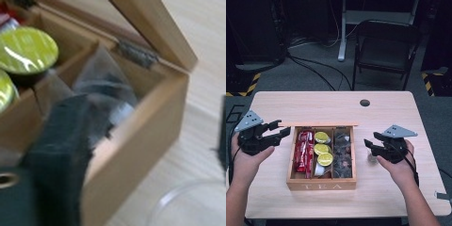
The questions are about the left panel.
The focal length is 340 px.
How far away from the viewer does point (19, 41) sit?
0.276 metres

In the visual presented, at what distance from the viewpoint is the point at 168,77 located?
24.3 cm

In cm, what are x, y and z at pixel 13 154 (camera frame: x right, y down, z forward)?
(-7.2, 3.0, 25.1)

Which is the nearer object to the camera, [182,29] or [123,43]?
[123,43]

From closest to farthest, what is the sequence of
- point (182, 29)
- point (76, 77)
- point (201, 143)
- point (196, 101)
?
point (76, 77) < point (201, 143) < point (196, 101) < point (182, 29)

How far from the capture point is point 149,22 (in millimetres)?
175

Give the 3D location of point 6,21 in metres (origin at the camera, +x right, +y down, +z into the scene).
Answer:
(-0.095, -0.083, 0.305)

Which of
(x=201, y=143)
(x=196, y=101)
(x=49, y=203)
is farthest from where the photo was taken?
(x=196, y=101)

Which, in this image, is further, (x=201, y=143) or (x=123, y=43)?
(x=201, y=143)

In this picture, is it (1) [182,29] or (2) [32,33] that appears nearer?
(2) [32,33]

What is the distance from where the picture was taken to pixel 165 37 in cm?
19.3

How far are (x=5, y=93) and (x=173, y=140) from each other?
142 millimetres

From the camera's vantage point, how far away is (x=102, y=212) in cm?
23.6

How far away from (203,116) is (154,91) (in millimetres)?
103

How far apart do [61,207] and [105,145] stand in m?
0.134

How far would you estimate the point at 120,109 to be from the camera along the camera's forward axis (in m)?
0.244

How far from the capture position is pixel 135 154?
233 mm

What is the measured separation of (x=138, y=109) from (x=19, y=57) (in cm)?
10.7

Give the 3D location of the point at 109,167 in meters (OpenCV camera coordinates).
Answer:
(-0.002, 0.032, 0.207)

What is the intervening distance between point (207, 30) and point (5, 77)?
0.258m

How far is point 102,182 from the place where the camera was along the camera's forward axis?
0.211m

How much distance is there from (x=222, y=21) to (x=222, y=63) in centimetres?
8.4

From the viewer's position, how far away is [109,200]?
0.234 meters
